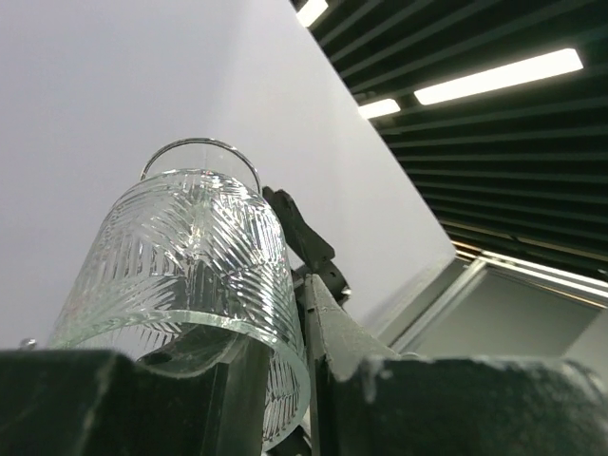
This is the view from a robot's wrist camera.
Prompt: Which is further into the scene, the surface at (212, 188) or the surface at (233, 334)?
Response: the surface at (212, 188)

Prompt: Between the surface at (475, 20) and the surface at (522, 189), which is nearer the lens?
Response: Pretty sure it's the surface at (475, 20).

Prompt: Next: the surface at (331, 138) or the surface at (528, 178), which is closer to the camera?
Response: The surface at (331, 138), it seems.

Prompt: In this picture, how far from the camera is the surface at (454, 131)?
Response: Around 294 centimeters.

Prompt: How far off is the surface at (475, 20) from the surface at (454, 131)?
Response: About 90 centimeters.

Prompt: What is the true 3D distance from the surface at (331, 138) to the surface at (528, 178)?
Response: Roughly 230 centimeters.

